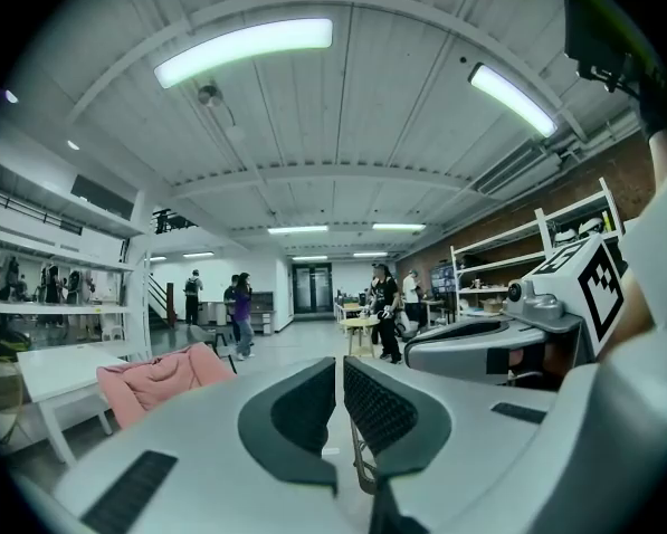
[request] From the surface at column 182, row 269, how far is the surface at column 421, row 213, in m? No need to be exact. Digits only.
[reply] 7.47
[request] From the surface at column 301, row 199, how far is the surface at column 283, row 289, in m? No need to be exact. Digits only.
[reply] 3.11
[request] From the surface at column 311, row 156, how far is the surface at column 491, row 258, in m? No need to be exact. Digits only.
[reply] 3.84
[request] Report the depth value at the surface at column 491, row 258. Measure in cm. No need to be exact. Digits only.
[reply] 272
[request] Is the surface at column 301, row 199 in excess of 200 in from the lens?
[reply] No
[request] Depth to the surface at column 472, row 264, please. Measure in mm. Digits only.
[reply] 2900
